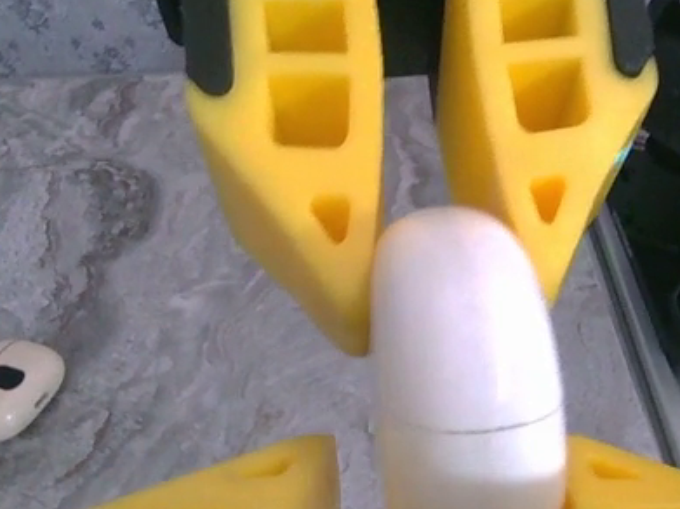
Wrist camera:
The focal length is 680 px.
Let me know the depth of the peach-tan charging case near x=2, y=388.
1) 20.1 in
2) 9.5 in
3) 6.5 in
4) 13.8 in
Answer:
4)
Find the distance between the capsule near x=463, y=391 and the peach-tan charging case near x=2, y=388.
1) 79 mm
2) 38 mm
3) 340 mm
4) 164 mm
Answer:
3)
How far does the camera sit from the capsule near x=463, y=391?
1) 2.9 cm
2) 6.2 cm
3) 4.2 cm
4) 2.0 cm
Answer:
2)
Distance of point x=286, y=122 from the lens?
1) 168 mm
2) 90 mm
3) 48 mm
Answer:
2)
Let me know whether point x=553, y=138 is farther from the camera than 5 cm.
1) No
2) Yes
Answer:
2)
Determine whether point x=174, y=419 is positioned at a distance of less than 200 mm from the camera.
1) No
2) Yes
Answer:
1)
